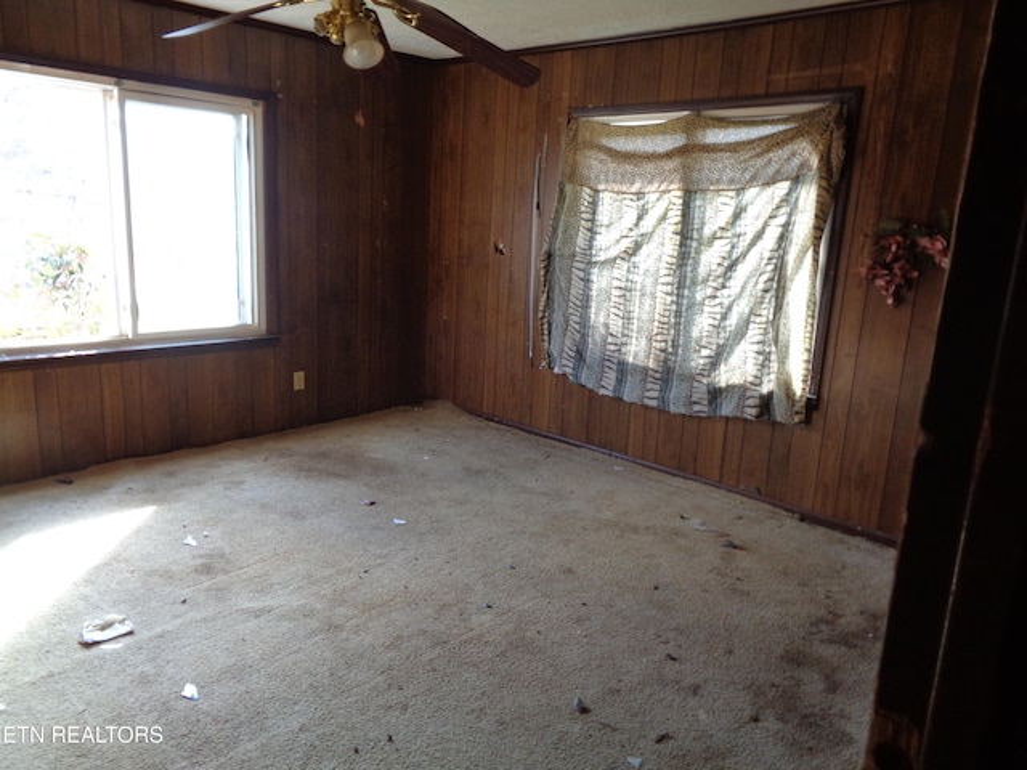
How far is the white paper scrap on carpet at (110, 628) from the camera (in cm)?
240.4
